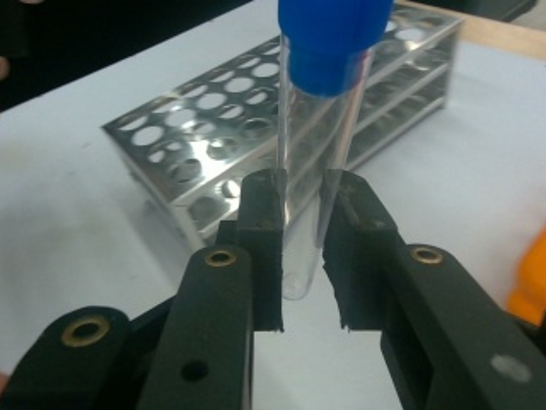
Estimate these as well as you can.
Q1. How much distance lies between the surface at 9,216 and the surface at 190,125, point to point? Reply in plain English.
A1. Roughly 20.1 centimeters.

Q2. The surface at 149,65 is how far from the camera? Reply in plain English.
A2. Around 46.3 centimeters.

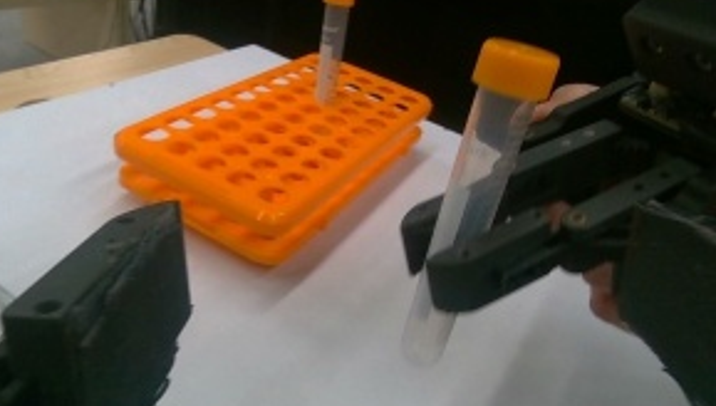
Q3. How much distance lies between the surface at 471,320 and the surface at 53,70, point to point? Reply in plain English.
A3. Roughly 45.3 centimeters.

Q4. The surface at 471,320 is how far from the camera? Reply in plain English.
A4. Around 32.3 centimeters.

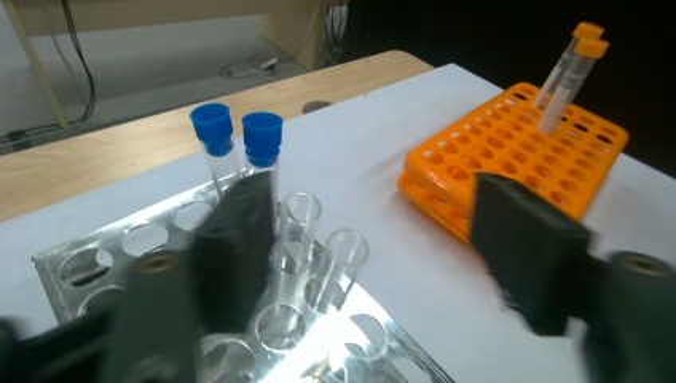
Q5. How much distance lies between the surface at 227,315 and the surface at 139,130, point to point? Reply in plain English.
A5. Roughly 33.1 centimeters.

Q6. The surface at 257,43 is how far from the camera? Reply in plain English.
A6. Around 203.9 centimeters.

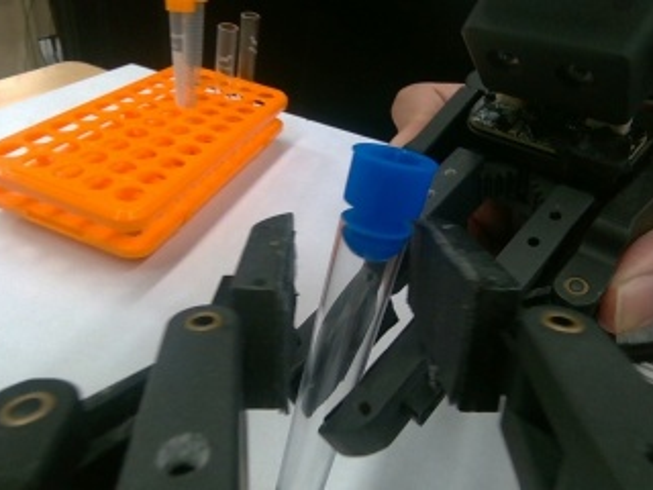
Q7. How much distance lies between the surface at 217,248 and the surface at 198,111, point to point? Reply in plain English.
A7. Roughly 13.0 centimeters.

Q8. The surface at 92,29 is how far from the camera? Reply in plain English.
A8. Around 124.4 centimeters.

